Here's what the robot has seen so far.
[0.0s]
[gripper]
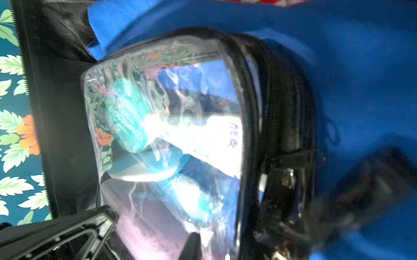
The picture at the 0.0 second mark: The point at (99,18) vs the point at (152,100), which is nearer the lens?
The point at (152,100)
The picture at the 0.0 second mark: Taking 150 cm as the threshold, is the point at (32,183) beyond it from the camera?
No
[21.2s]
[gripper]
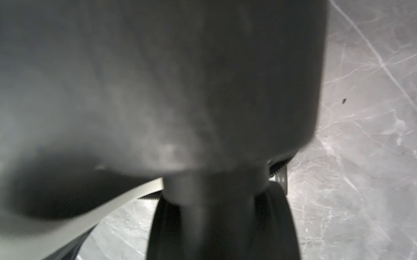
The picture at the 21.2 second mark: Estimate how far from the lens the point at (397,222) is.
About 23.5 cm
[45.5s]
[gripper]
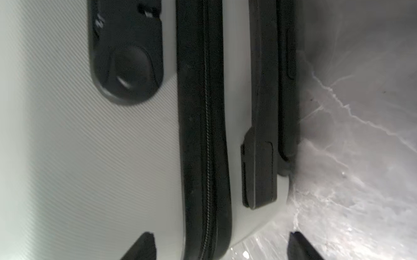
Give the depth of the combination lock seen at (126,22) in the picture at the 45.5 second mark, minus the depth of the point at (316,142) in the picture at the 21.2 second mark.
-13.5 cm
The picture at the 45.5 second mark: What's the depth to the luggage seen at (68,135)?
About 10.5 cm
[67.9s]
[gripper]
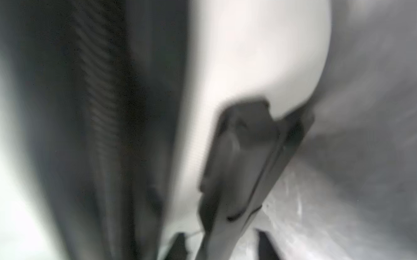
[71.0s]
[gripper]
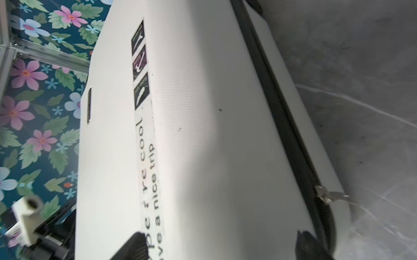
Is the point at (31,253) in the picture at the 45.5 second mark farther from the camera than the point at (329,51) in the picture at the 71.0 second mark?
No
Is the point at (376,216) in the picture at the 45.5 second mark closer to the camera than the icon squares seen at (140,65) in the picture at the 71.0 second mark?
Yes
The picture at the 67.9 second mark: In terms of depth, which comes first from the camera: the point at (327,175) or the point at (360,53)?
The point at (360,53)
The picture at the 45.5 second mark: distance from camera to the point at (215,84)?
About 13.0 cm
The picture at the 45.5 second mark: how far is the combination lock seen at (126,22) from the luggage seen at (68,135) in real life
About 6.0 cm
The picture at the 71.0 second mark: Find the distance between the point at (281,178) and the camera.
About 14.2 cm
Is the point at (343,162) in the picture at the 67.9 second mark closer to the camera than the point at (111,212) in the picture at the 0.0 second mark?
Yes
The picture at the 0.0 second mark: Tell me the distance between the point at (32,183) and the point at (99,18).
About 62.7 cm
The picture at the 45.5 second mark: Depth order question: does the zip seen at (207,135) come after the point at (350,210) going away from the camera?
No
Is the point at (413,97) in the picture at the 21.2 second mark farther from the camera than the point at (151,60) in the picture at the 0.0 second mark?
Yes
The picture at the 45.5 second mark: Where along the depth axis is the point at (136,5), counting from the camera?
About 10.8 cm
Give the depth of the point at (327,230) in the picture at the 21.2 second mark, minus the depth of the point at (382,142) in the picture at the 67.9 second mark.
16.4 cm
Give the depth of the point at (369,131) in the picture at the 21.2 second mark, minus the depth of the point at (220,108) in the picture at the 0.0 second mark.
13.1 cm
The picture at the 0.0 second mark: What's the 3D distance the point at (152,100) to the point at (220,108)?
About 5.5 cm
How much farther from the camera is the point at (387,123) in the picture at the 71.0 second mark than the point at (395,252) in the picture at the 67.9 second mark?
12.2 cm
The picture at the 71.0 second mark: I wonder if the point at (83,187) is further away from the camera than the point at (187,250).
Yes
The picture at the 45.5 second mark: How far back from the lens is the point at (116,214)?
About 11.9 cm
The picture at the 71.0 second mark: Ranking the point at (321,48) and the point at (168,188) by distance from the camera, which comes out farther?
The point at (321,48)
